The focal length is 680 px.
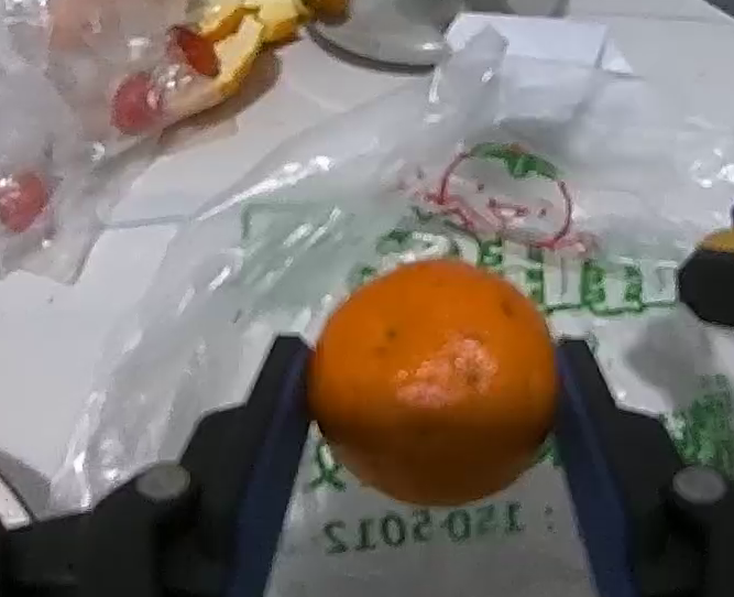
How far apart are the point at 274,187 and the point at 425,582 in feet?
0.446

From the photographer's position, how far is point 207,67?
1.032ft

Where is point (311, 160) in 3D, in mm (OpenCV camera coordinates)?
(-19, -46, 225)

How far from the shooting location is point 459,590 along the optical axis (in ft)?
0.584

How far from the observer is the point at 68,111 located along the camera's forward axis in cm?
27.1

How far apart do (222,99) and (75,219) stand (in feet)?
0.312

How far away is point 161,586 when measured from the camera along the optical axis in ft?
0.230

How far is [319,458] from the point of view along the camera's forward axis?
0.210 meters

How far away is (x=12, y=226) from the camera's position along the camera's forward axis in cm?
27.3

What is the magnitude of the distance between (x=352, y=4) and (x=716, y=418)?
251mm

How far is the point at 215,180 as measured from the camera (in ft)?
0.985

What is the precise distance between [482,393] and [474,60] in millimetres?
139

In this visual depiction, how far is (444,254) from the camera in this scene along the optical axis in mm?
250

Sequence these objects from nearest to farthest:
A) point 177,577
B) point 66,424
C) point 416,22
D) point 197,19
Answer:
point 177,577, point 66,424, point 416,22, point 197,19

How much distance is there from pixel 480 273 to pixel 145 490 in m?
0.068

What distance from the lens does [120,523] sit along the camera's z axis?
77 millimetres

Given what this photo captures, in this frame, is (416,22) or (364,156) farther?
(416,22)

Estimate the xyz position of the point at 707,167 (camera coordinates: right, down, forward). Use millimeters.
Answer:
(129, -46, 229)

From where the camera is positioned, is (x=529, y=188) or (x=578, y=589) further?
(x=529, y=188)

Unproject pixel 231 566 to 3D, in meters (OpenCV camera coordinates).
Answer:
(-0.017, 0.033, 0.077)

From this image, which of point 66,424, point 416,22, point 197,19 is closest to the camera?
point 66,424

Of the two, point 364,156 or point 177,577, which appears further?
point 364,156

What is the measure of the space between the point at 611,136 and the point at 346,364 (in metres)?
0.163
